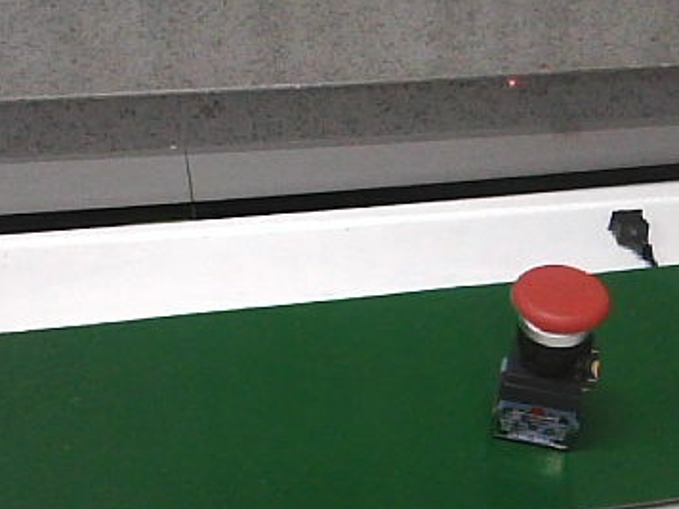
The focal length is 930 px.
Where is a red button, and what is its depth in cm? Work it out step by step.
Pixel: (557, 298)
Edge pixels: (514, 299), (609, 299)
Size in pixels = 609 − 514 = 95 px
Physical size ≈ 3.6 cm
Depth = focal length × physical size ÷ size in pixels = 930 × 3.6 ÷ 95 = 35.2 cm
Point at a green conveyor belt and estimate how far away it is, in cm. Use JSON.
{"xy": [6, 462], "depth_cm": 39.4}
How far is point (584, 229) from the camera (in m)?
0.635
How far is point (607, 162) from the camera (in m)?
0.664
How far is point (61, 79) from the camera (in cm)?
56.8
